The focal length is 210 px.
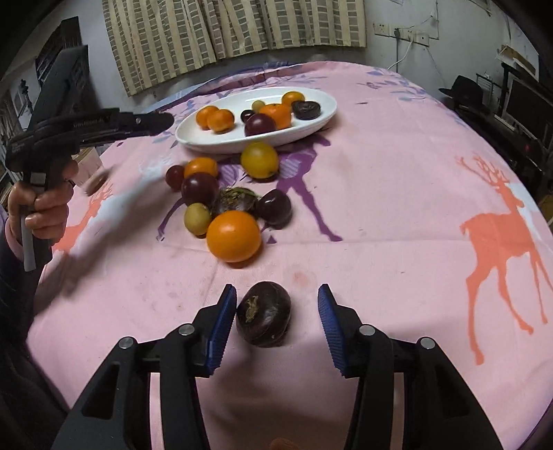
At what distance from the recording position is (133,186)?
0.868 feet

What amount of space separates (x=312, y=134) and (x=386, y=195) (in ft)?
0.459

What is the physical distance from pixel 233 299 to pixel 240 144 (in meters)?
0.173

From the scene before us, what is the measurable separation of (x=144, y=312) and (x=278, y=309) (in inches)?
4.53

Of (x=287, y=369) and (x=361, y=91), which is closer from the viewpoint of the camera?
(x=287, y=369)

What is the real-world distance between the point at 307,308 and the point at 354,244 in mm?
59

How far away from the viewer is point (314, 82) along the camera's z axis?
46.7cm

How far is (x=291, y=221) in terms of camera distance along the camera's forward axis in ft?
0.573

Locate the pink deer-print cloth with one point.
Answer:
(397, 215)

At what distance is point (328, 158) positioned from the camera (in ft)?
0.726

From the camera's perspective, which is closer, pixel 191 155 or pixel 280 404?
pixel 280 404

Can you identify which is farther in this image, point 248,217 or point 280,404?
point 248,217

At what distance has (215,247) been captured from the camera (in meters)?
0.140

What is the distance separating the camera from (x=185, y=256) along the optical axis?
16.7 centimetres

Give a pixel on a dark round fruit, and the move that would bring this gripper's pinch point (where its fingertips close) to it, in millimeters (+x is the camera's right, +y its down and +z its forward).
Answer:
[263,313], offset (-8, 2, -28)

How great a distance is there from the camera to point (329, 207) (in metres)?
0.177

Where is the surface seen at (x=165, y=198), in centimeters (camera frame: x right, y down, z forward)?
(-13.4, -4.4, 22.6)

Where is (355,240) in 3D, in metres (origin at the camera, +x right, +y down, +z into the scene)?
(0.057, 0.003, 0.151)

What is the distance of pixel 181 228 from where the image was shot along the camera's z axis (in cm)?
18.9
